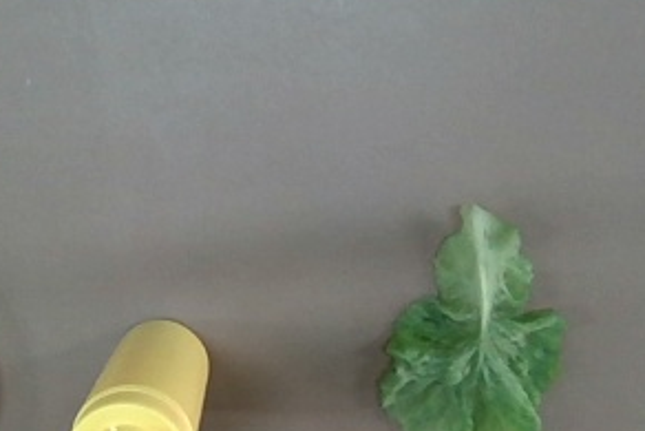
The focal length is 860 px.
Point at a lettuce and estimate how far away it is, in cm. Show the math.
Location: (476, 352)
Endpoints: (407, 308), (557, 366)
Size in pixels = sqrt((557 - 407)^2 + (366 - 308)^2) = 161 px
Physical size ≈ 10.9 cm
Depth = focal length * physical size / size in pixels = 860 * 10.9 / 161 = 58.2 cm
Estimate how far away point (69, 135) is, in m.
0.56
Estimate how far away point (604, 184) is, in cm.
55.0
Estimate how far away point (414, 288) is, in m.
0.57
